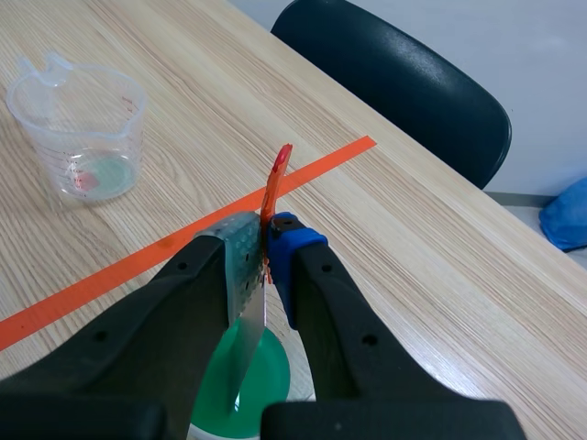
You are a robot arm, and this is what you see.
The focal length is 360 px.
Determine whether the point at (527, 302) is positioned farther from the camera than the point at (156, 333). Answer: yes
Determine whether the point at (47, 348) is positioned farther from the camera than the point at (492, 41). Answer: no
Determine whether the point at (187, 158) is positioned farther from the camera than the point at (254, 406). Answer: yes
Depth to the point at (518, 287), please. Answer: Somewhere near 38.9 cm.
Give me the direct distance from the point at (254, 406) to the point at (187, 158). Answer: Close to 25.6 cm.
